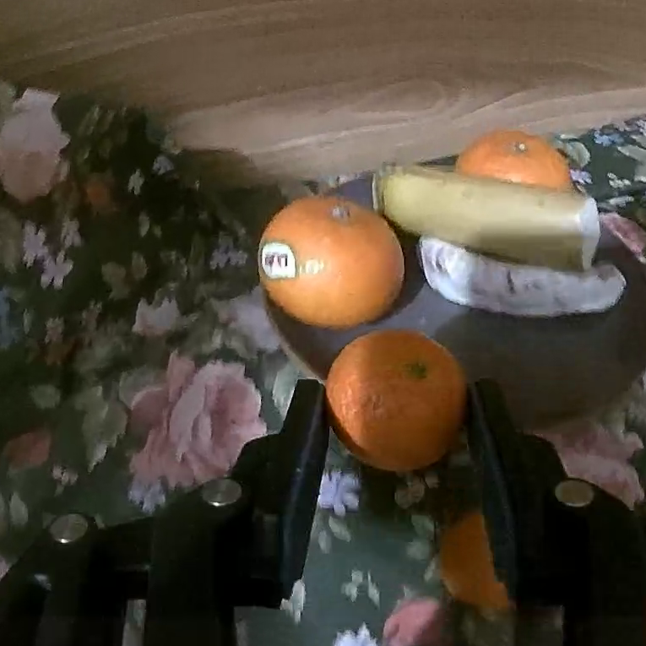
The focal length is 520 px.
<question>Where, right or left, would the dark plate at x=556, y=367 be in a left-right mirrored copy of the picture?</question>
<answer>left</answer>
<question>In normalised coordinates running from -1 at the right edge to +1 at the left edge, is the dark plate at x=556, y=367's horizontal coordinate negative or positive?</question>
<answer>negative</answer>
